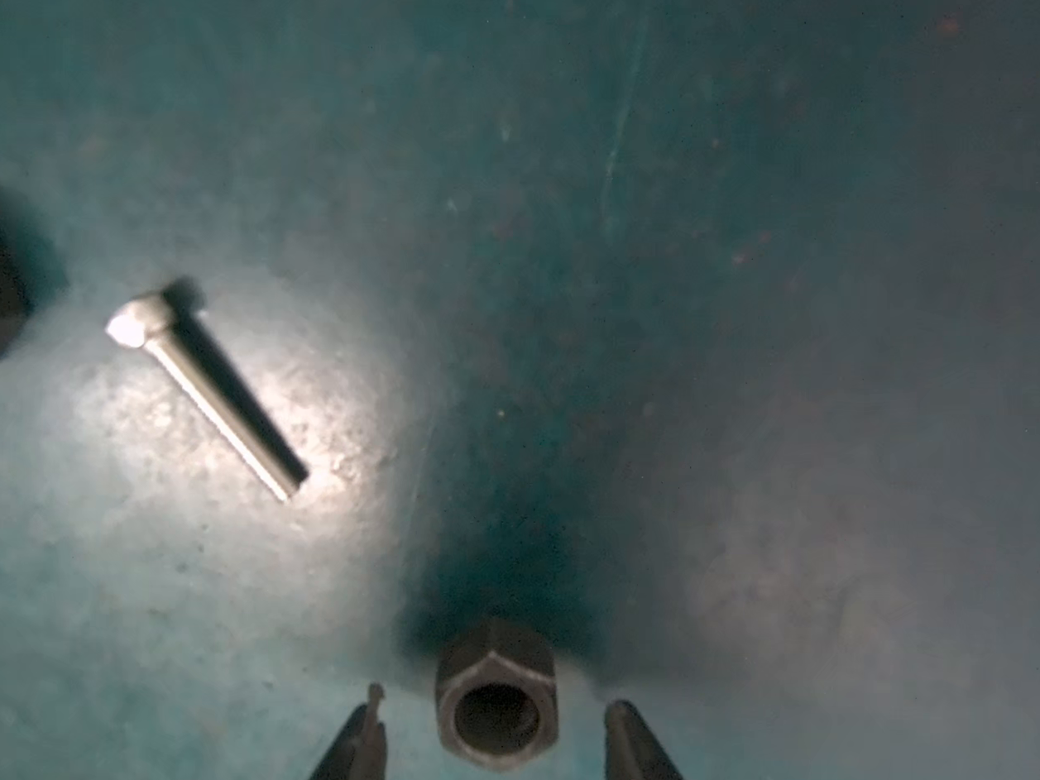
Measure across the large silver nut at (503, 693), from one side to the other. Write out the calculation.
Actual size ≈ 2.0 cm
Edges: (436, 697), (556, 691)
Size in pixels = √((556 - 436)² + (697 - 691)²) = 120 px
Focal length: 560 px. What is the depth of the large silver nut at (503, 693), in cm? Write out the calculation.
Distance from the camera = focal length · actual size / size in pixels = 560 · 2.0 / 120 = 9.3 cm
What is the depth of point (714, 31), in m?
0.073
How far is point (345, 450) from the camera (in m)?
0.092
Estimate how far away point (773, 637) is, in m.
0.102
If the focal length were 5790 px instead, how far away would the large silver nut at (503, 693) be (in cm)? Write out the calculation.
Distance from the camera = focal length · actual size / size in pixels = 5790 · 2.0 / 120 = 96.5 cm
